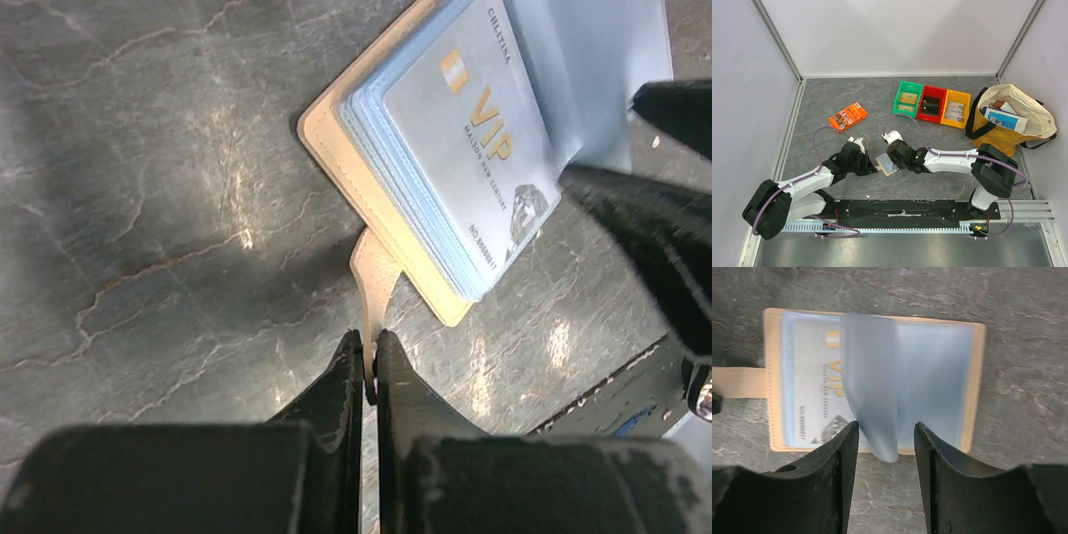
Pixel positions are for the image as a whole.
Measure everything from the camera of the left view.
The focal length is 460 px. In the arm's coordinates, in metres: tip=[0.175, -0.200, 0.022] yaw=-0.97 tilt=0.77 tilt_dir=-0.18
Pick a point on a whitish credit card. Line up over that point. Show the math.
Whitish credit card: pixel (470, 128)
Going straight down, the gripper lands at: (346, 327)
Offset right in the picture ≈ 0.040 m
Offset up in the picture ≈ 0.066 m
Picture right, in the arm's axes = (cos(yaw), sin(yaw)) = (cos(-0.97), sin(-0.97)) = (0.565, -0.825)
Picture up, in the arm's axes = (-sin(yaw), cos(yaw)) = (0.825, 0.565)
Move = offset right × picture right + offset up × picture up = 0.040 × (0.565, -0.825) + 0.066 × (0.825, 0.565) = (0.077, 0.004) m
Target = tip + move = (0.175, -0.200) + (0.077, 0.004) = (0.252, -0.196) m
Length of the move = √(0.077² + 0.004²) = 0.077 m
Lined up before moving (within 0.02 m)? 0.077 ≥ 0.02, so no
